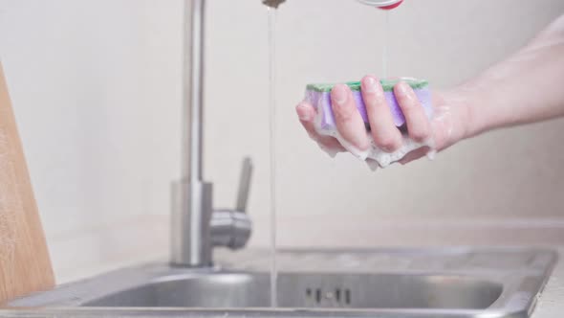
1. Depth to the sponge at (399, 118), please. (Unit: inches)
35.2 in
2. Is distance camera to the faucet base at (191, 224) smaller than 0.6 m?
nope
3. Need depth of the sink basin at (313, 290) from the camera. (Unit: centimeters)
124.5 cm
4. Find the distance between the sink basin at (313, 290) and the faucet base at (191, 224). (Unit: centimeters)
14.1 cm
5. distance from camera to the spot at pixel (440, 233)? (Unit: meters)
1.556 m
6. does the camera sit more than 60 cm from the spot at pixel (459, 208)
yep
